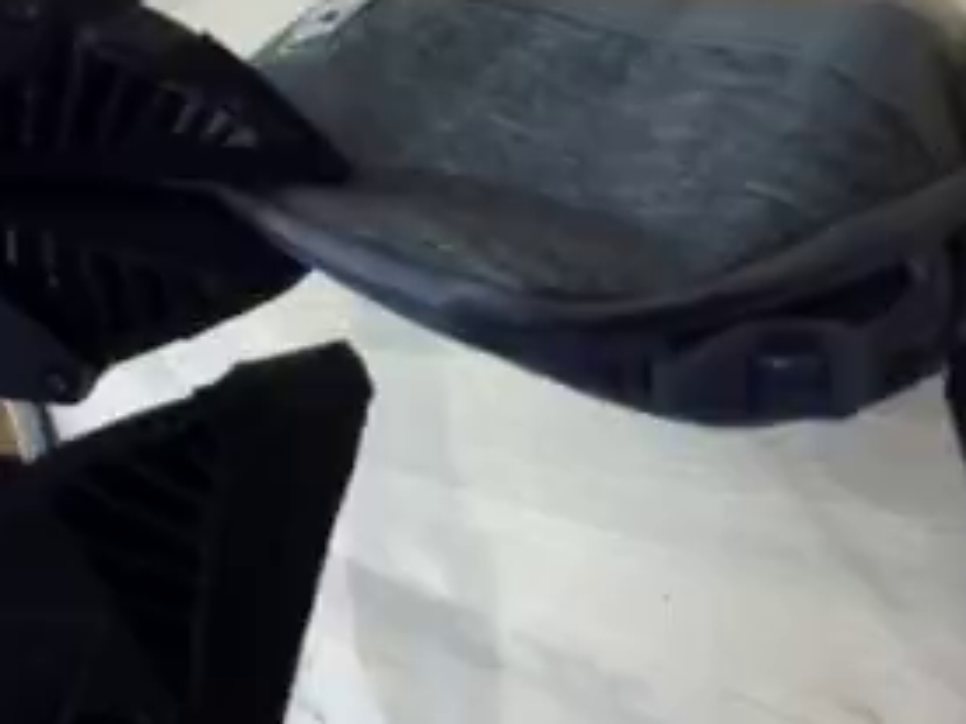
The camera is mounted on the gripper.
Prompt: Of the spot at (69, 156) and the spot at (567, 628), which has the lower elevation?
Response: spot at (567, 628)

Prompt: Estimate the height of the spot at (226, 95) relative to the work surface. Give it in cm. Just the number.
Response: 9.8

